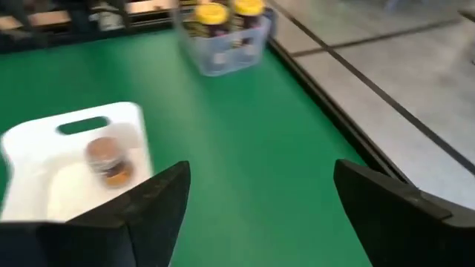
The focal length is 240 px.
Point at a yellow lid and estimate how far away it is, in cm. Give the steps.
Pixel: (211, 12)
Edges: (196, 13), (227, 13)
Size in the image = 227 - 196 = 31 px
Physical size ≈ 5.0 cm
Depth = focal length * physical size / size in the image = 240 * 5.0 / 31 = 38.7 cm
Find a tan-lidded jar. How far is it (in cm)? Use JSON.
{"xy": [106, 156], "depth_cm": 26.2}
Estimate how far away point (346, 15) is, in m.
2.558
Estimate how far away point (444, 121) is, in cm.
158.0
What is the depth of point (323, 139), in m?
0.362
